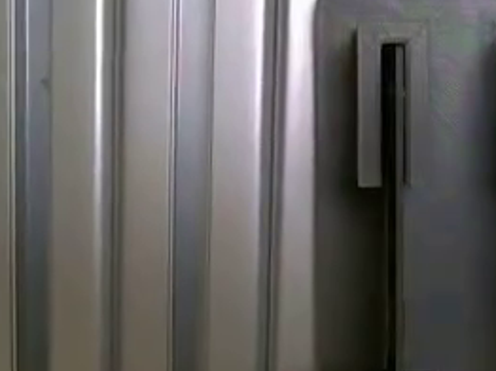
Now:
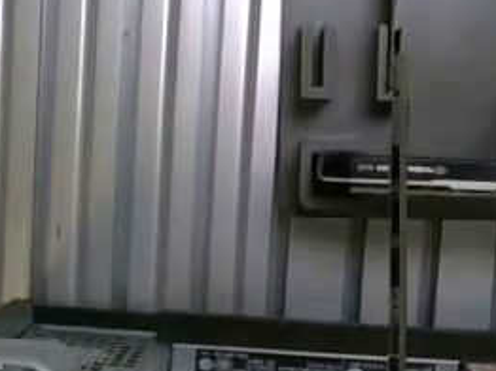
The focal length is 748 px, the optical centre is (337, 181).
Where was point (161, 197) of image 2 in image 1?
out of view
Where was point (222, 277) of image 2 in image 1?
out of view
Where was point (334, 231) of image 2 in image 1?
out of view
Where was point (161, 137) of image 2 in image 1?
out of view
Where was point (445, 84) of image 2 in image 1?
out of view
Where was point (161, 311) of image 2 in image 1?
out of view
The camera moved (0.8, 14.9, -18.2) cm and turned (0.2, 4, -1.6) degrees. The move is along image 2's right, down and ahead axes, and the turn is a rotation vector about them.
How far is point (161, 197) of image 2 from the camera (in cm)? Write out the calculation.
Match in image 1: out of view, so can't triangulate
Depth by eye ≈ 37.2 cm
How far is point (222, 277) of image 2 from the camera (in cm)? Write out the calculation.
Match in image 1: out of view, so can't triangulate
Depth by eye ≈ 37.8 cm
